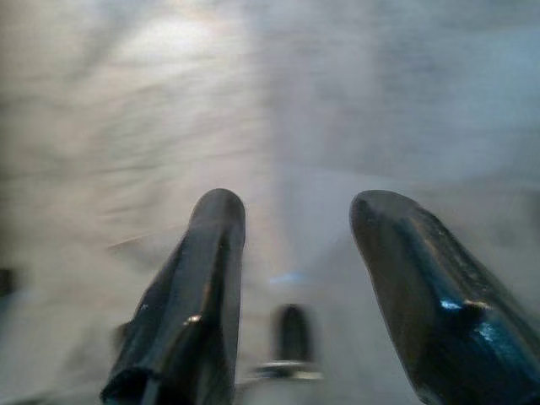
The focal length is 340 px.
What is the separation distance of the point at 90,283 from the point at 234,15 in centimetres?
69.4

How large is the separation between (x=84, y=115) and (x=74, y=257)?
13.11 inches

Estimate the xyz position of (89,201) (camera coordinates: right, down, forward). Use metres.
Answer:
(-0.418, 0.002, 0.783)

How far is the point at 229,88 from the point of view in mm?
761

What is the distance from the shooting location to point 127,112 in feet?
2.570

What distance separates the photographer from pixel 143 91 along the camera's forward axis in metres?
0.783

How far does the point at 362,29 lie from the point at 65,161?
0.753m

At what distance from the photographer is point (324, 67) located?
0.764 m

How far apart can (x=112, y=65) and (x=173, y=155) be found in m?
0.274

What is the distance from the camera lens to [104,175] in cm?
78.0

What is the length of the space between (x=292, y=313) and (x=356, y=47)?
593 millimetres

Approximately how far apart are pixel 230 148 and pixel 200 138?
0.237 feet

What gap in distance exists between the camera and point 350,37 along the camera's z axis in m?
0.773

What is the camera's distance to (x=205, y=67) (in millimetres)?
772

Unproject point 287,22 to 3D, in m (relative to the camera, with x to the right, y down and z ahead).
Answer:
(0.037, -0.404, 0.772)

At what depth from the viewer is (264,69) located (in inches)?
29.97

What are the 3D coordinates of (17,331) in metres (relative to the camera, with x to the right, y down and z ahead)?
(-0.589, 0.304, 0.794)

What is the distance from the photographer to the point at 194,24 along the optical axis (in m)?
0.788
